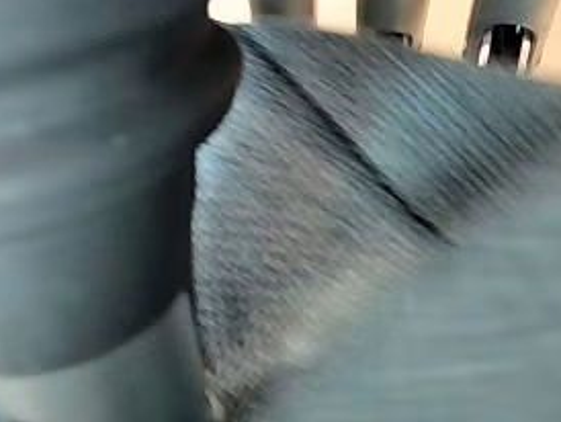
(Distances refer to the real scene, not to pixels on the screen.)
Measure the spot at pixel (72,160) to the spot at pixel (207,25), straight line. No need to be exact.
1 inch
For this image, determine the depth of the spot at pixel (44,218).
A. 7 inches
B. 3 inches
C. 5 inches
B. 3 inches
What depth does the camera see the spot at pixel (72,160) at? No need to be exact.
3 inches
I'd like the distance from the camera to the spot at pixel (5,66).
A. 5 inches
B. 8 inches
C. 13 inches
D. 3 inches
D. 3 inches
